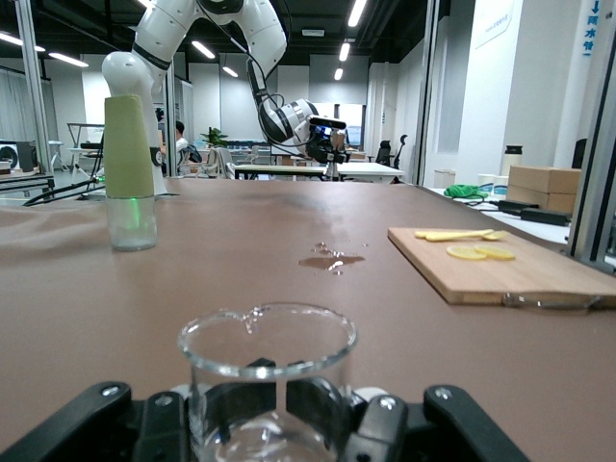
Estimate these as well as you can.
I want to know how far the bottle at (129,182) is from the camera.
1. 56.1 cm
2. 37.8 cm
1.
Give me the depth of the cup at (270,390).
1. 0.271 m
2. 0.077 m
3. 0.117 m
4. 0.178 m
3.
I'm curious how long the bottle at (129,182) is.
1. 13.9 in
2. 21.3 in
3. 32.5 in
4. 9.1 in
4.
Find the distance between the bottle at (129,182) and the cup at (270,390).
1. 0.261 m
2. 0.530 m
2.
